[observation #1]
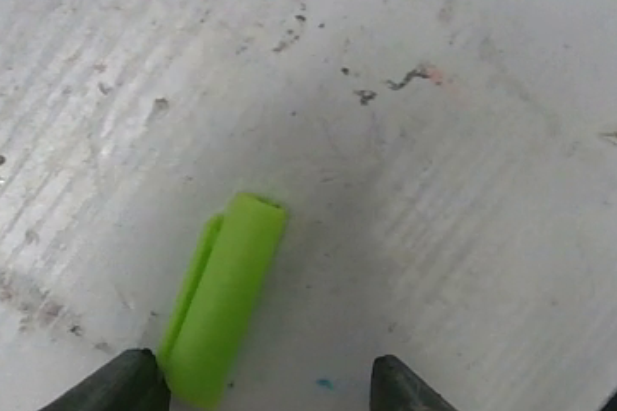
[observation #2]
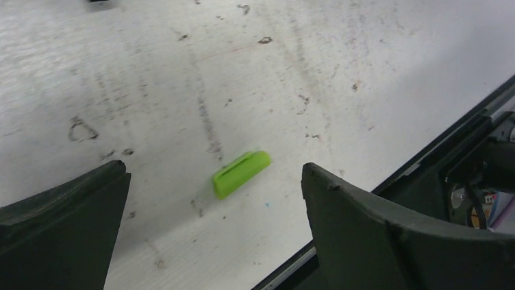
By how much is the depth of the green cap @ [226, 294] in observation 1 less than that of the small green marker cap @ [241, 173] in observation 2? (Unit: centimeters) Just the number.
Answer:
4.5
